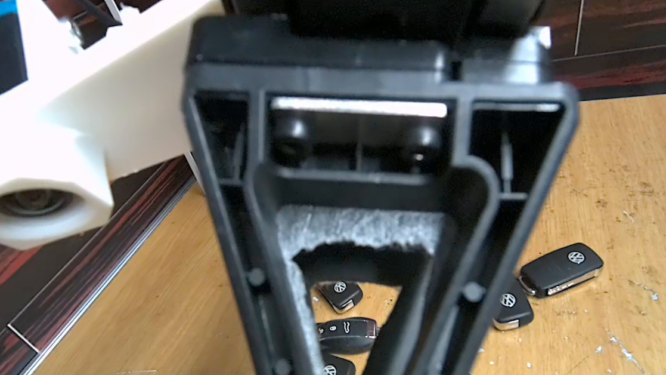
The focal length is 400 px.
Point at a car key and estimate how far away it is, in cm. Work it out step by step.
Position in the image: (567, 267)
Endpoints: (523, 285), (597, 254)
Span in pixels = √((597 - 523)² + (285 - 254)²) = 80 px
Actual span ≈ 7.2 cm
Distance = focal length × actual span / span in pixels = 400 × 7.2 / 80 = 36.0 cm
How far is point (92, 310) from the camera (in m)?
0.508
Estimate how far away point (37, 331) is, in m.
0.516
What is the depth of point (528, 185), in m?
0.066
